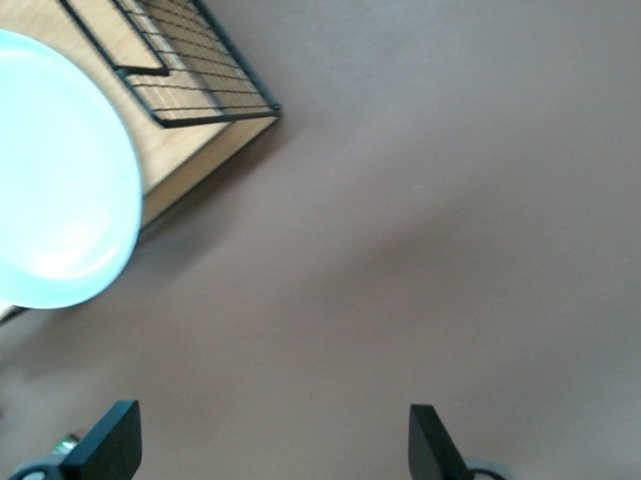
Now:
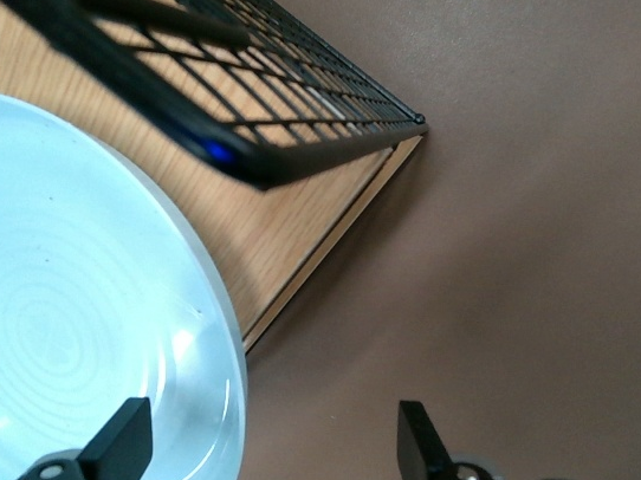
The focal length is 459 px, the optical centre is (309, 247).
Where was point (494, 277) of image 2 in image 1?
[303, 214]
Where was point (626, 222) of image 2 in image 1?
[377, 197]
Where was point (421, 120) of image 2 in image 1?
[278, 107]
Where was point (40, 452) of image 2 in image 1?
[2, 243]
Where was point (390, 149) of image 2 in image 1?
[230, 123]
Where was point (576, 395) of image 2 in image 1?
[334, 295]
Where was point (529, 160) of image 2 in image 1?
[334, 148]
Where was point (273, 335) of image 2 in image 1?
[156, 225]
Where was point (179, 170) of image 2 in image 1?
[126, 105]
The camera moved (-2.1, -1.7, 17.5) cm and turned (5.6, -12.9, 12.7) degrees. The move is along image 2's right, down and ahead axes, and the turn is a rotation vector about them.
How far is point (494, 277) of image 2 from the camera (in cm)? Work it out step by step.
In image 1: (303, 214)
Lens distortion: small
With the camera's turn undone = (303, 214) rotated by (-5.6, 12.9, -12.7) degrees = (405, 249)
Parallax in x = 405 - 494 = -89 px
Pixels from centre = 405 - 309 = 96 px
Depth = (focal length * move right - pixels from centre * move ahead) / parallax = (459 * (-2.1) - 96 * 17.5) / (-89) = (-963.9 - 1680) / (-89) = -2643.9 / (-89) = 29.7 cm
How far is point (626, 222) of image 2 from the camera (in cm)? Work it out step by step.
In image 1: (377, 197)
Lens distortion: small
With the camera's turn undone = (377, 197) rotated by (-5.6, 12.9, -12.7) degrees = (478, 214)
Parallax in x = 478 - 626 = -148 px
Pixels from centre = 478 - 309 = 169 px
Depth = (focal length * move right - pixels from centre * move ahead) / parallax = (459 * (-2.1) - 169 * 17.5) / (-148) = (-963.9 - 2957.5) / (-148) = -3921.4 / (-148) = 26.5 cm
